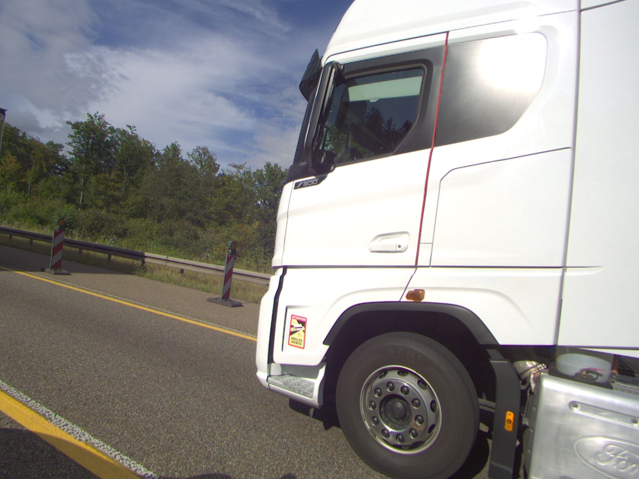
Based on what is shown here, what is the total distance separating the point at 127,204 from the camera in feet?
232

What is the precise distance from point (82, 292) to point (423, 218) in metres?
8.11

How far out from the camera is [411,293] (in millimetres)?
2802

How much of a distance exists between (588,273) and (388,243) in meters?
1.20

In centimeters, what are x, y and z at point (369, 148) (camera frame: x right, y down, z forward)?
(37, -65, 300)

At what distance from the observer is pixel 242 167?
156ft

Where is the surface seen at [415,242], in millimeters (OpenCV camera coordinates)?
(680, 24, 2849)

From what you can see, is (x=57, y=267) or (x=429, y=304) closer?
(x=429, y=304)

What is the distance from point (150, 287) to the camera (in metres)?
10.3

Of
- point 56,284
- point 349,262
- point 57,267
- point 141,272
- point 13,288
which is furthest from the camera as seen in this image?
point 141,272

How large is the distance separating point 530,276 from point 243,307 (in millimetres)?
7651

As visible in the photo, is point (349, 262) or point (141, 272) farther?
point (141, 272)

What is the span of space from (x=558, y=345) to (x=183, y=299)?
8266 mm

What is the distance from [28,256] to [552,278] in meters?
16.8

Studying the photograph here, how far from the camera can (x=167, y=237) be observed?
26.3 metres

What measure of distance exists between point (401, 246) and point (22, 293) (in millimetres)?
7642

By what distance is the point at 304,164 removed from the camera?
3259mm

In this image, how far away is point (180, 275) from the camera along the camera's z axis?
12616 millimetres

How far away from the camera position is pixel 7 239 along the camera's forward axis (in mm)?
17826

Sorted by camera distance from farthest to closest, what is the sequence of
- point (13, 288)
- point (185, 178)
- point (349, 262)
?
point (185, 178) > point (13, 288) > point (349, 262)

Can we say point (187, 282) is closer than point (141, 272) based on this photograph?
Yes

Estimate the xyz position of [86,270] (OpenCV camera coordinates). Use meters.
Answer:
(-7.40, 0.95, 12.07)

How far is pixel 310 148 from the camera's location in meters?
3.24
